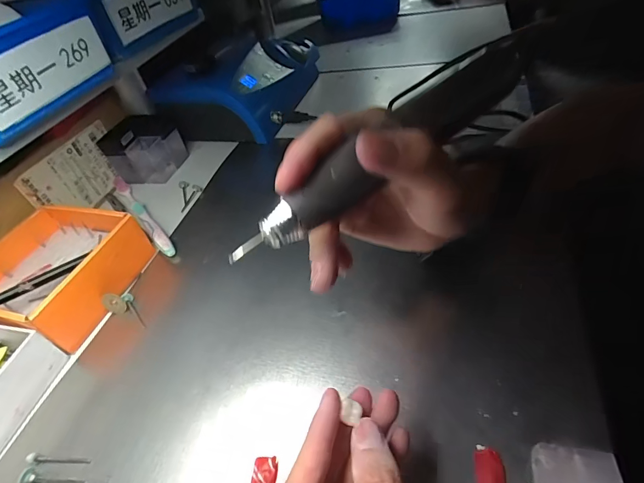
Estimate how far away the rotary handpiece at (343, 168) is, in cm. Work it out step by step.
Edges: (230, 259), (537, 40)
True span parallel to the image plane ≈ 17.4 cm
Span in the image = √((537 - 230)² + (259 - 40)²) = 377 px
Focal length ≈ 370 px
Depth = focal length × true span / span in the image = 370 × 17.4 / 377 = 17.1 cm
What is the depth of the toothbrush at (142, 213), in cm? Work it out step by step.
Edges: (114, 180), (173, 257)
True span parallel to the image plane ≈ 10.7 cm
Span in the image = √((173 - 114)² + (257 - 180)²) = 97 px
Depth = focal length × true span / span in the image = 370 × 10.7 / 97 = 40.8 cm
